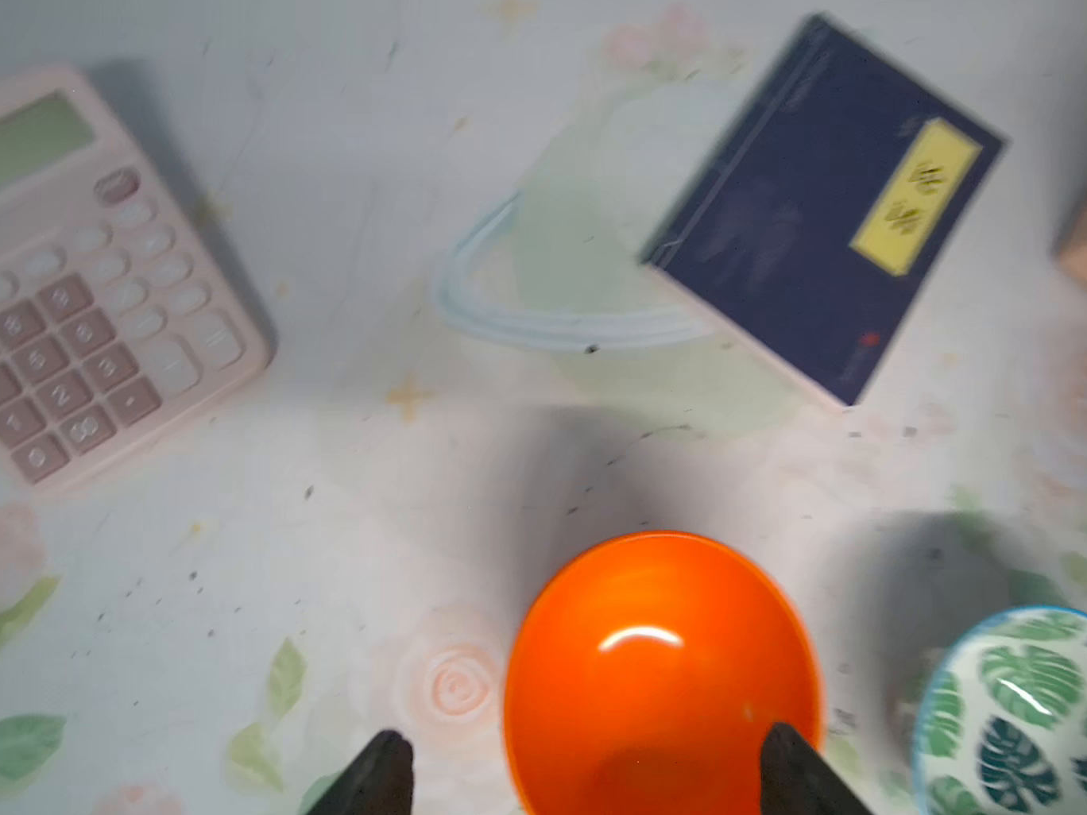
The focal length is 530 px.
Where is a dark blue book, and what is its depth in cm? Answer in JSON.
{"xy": [804, 233], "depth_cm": 29.2}
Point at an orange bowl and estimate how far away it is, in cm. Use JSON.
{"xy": [661, 658], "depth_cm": 24.6}
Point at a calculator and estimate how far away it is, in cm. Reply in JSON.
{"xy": [15, 224], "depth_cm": 23.3}
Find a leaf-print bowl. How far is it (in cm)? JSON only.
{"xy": [1054, 753], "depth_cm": 26.2}
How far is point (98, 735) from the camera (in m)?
0.234
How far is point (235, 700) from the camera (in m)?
0.242
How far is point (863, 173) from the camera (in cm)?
30.1
